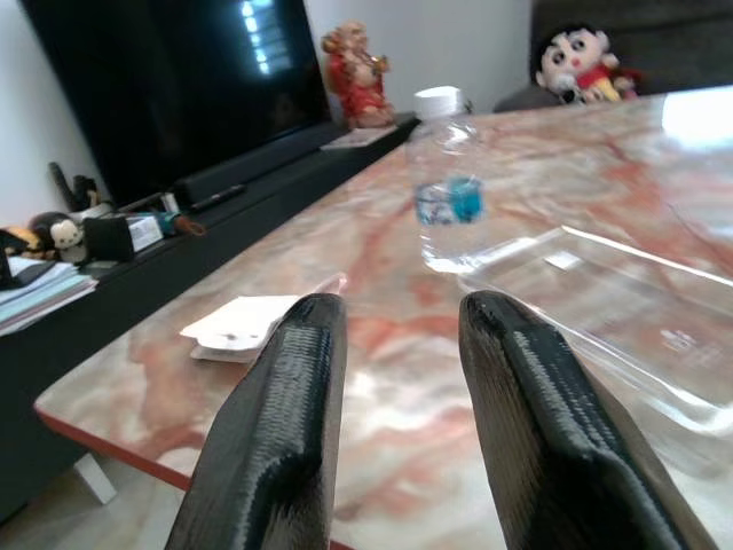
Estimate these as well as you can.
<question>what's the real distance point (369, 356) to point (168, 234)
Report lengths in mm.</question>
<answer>984 mm</answer>
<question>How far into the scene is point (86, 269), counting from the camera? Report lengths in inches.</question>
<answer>41.4 in</answer>
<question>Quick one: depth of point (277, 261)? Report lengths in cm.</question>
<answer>48.7 cm</answer>
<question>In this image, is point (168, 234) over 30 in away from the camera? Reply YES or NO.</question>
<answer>YES</answer>
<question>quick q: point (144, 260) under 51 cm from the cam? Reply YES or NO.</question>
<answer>NO</answer>
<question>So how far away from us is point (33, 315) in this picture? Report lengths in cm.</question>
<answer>86.6 cm</answer>
